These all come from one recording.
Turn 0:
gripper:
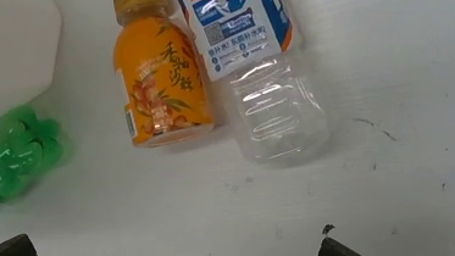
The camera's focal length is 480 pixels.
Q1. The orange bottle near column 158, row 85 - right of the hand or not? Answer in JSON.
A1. {"value": false}

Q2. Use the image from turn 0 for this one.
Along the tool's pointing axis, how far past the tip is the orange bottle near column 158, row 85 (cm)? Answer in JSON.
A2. {"value_cm": 18.4}

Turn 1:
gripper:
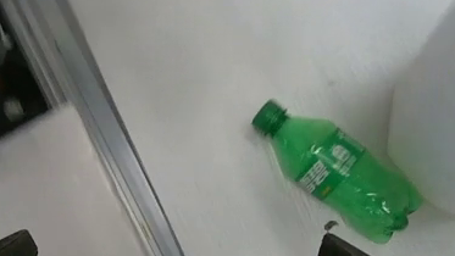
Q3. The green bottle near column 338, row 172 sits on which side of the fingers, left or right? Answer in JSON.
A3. {"value": "right"}

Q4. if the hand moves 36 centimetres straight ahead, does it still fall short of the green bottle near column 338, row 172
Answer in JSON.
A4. {"value": false}

